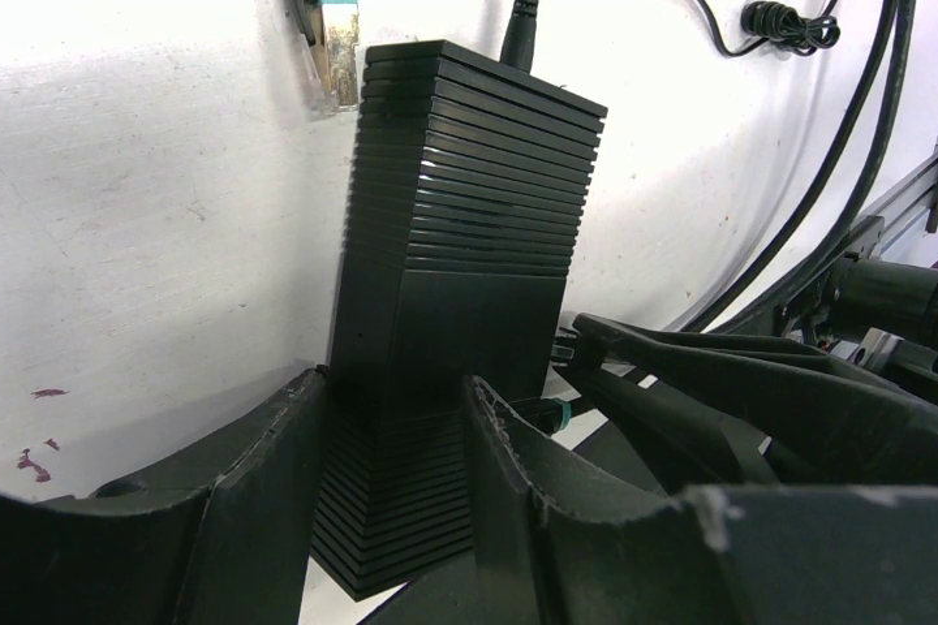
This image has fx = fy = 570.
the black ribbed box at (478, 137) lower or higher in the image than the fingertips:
Higher.
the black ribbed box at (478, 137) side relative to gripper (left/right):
Right.
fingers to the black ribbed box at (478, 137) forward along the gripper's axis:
3.6 cm.
